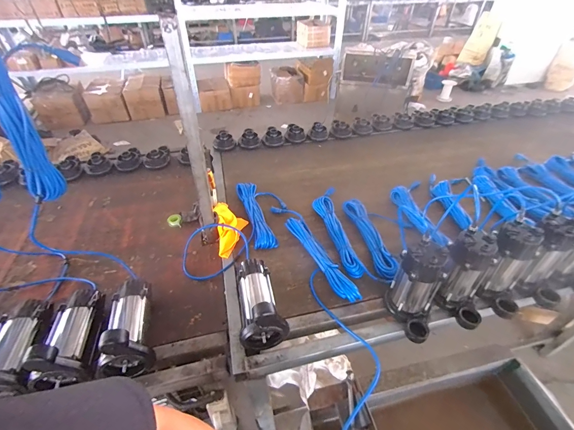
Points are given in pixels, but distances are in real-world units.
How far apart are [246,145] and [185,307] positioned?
2.967 feet

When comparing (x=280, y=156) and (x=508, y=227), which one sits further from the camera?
(x=280, y=156)

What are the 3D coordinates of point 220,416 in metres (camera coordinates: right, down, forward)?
(-0.179, 0.542, 0.780)

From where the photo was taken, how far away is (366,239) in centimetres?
98.1

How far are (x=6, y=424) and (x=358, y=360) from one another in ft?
4.12

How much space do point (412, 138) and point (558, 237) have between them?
38.78 inches

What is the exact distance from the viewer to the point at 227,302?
2.764ft

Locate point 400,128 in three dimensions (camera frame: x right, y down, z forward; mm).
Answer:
(642, -494, 1646)

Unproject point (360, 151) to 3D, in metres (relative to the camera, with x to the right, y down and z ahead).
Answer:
(0.369, -0.322, 1.468)

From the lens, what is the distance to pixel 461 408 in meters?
0.86

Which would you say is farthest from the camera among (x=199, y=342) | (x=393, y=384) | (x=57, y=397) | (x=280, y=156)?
(x=280, y=156)

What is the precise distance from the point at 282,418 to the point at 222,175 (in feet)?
3.56

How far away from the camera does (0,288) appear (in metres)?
0.87

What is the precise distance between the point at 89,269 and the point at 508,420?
4.237 feet

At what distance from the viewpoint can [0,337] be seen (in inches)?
26.98

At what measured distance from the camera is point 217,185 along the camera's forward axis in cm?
124.4

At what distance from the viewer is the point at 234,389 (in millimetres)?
1307

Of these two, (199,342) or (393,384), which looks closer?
(393,384)

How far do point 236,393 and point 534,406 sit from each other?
107.3cm

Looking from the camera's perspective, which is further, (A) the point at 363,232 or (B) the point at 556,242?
(A) the point at 363,232

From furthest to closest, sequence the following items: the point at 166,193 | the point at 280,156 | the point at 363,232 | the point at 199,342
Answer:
the point at 280,156, the point at 166,193, the point at 363,232, the point at 199,342

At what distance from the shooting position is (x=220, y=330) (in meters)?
0.78

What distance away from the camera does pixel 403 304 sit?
772mm
